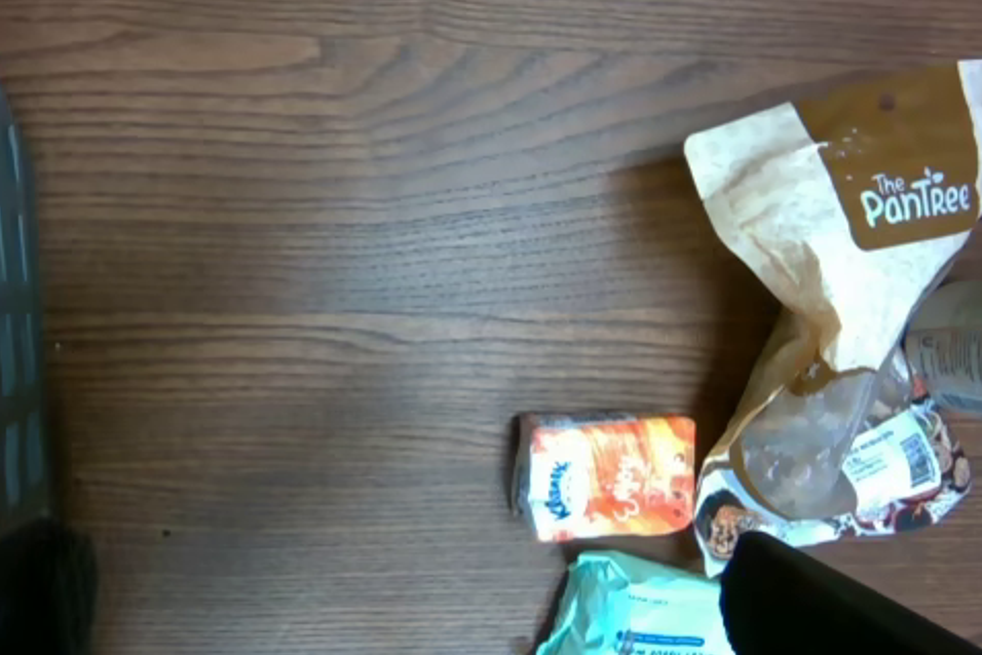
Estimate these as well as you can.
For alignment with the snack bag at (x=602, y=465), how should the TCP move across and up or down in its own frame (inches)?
Right: 3.4 in / down: 4.3 in.

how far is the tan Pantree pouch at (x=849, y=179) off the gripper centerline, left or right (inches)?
Right: 6.6 in.

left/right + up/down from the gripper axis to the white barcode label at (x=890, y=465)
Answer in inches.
Right: 8.8 in / down: 4.7 in.

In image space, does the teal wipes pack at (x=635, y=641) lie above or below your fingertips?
Below.

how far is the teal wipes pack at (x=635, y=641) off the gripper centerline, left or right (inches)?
Right: 4.1 in.

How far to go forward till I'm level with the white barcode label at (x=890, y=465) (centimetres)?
17.4 cm.

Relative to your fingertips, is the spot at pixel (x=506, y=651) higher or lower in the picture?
Lower.

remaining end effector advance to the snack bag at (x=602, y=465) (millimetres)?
163 mm.

